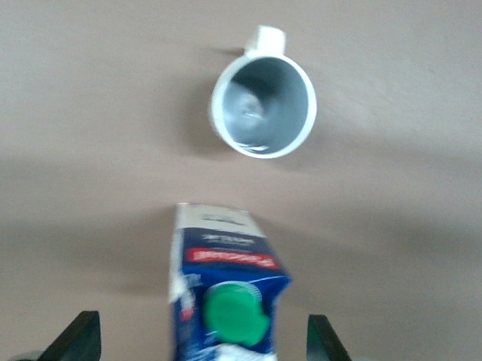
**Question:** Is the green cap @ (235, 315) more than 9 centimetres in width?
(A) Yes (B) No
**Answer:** (B) No

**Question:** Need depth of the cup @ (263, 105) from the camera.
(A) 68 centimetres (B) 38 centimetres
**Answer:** (B) 38 centimetres

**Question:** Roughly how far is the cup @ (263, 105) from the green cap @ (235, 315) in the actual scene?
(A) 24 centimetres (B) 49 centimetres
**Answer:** (A) 24 centimetres

